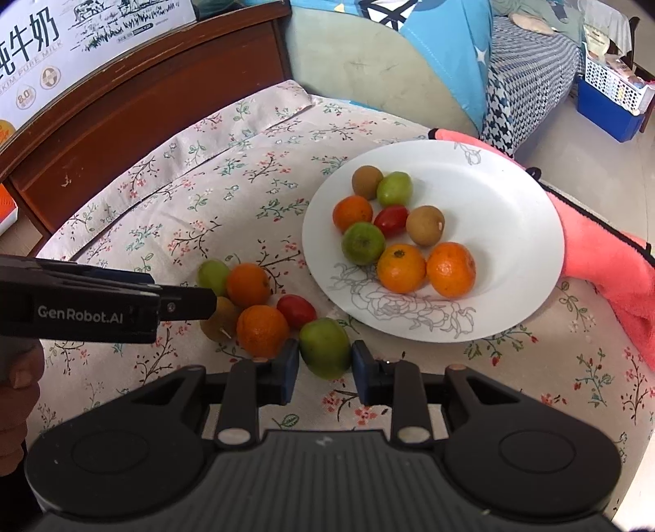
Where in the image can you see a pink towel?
(606, 262)

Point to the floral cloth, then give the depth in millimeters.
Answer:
[229, 192], 302 millimeters

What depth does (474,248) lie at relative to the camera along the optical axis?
206mm

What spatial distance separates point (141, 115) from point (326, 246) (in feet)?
1.031

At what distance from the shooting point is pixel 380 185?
232 millimetres

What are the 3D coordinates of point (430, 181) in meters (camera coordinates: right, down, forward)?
(0.096, -0.084, 0.254)

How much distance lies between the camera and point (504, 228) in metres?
0.207

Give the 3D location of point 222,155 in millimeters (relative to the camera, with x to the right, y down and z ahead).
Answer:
(-131, -157, 363)

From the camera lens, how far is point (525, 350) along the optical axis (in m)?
0.165

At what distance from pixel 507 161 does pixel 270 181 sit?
0.237 metres

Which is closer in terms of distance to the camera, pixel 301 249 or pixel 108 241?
pixel 301 249

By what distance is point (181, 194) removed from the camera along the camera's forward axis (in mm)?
320

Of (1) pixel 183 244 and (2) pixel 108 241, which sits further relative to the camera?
(2) pixel 108 241

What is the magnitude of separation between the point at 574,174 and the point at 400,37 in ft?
2.971

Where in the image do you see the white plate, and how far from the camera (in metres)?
[508,197], 0.218 metres

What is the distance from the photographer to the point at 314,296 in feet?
0.689

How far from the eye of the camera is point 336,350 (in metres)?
0.135

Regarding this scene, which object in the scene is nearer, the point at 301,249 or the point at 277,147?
the point at 301,249

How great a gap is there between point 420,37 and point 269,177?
0.801 feet

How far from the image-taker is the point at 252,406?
68 mm

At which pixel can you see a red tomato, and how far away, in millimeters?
(297, 311), 188 millimeters

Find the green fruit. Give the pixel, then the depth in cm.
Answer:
(326, 353), 13.4 cm
